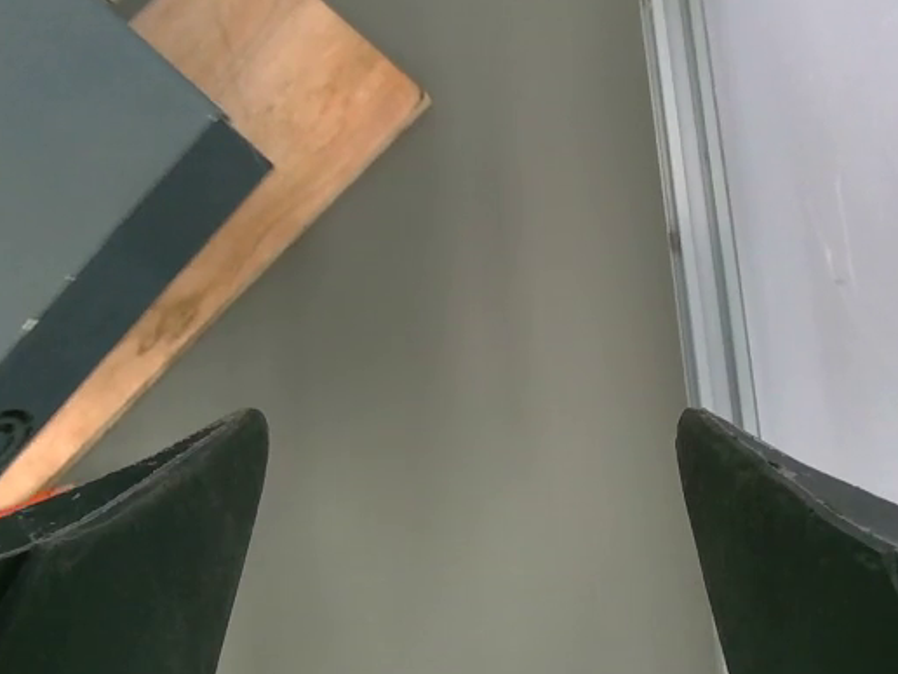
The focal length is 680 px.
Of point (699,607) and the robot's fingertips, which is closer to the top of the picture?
The robot's fingertips are nearer the top of the picture than point (699,607).
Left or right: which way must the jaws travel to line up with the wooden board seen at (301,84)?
Should be left.
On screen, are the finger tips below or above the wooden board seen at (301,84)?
In the picture, the finger tips are below the wooden board seen at (301,84).
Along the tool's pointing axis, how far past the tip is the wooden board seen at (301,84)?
Approx. 39.7 cm.
